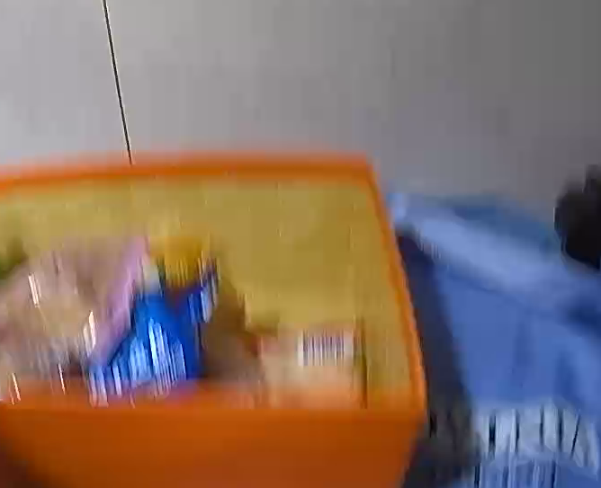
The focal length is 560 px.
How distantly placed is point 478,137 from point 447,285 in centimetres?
13.6

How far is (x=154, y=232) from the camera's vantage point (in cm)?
39.9

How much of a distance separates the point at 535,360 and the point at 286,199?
204 mm

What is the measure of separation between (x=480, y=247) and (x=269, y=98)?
214 mm

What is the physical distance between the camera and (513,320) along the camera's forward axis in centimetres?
38.7

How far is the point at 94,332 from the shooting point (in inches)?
10.68

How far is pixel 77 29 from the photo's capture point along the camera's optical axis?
1.452 feet

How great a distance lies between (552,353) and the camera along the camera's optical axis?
0.357 metres

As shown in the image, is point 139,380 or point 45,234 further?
point 45,234

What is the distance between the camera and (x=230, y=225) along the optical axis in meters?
0.395

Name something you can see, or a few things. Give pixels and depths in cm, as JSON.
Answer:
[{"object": "orange box", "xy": [135, 460], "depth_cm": 20.7}]

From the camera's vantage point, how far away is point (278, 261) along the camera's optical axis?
412 mm

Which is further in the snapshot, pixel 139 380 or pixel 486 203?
pixel 486 203

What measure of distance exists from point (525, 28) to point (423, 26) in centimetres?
8.5

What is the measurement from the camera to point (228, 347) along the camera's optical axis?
33.7 centimetres

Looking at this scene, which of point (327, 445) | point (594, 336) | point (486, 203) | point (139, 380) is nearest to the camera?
point (327, 445)

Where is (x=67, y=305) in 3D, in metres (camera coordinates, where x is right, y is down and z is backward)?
(-0.125, 0.030, -0.279)

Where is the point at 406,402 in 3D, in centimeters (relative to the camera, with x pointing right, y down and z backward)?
(3.9, 5.5, -19.3)
